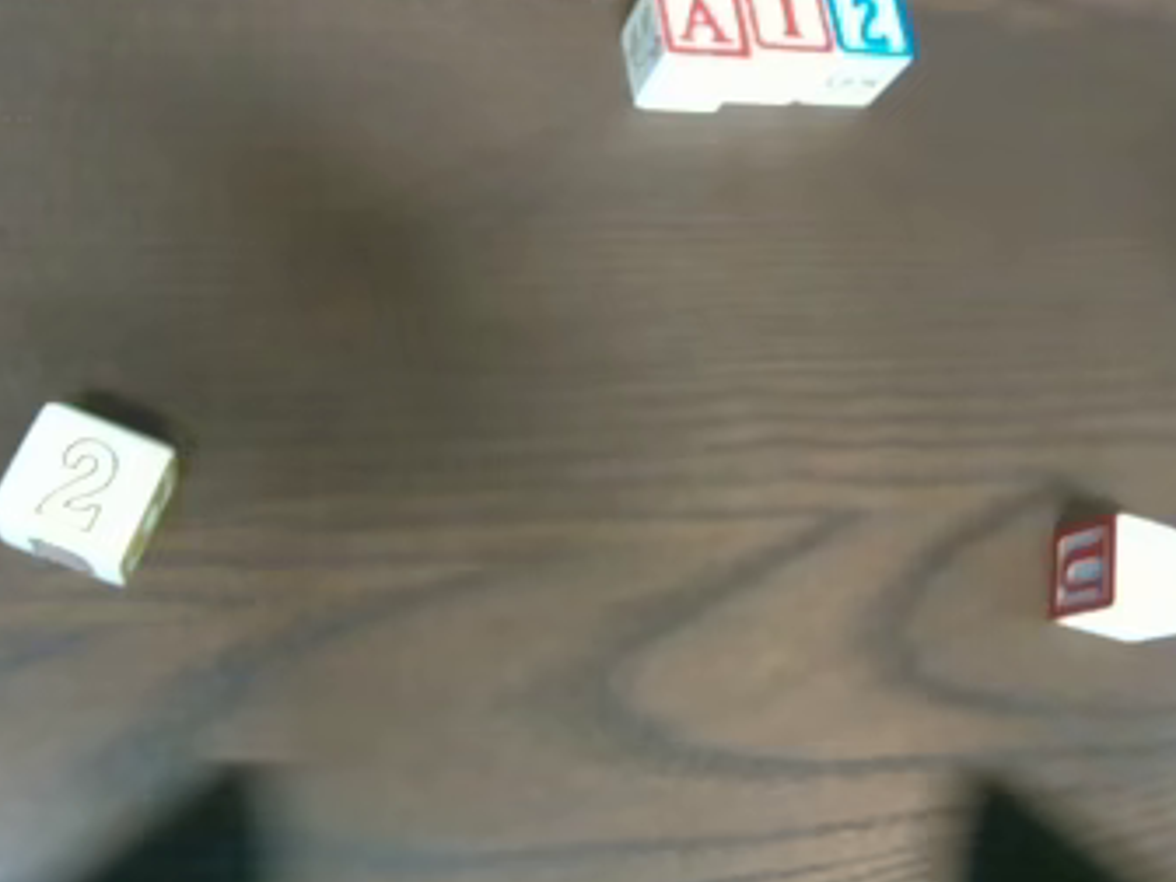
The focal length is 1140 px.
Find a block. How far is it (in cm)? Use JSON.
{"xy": [89, 481], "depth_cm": 25.4}
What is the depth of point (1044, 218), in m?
0.408
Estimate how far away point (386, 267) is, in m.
0.323
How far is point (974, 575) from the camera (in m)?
0.356
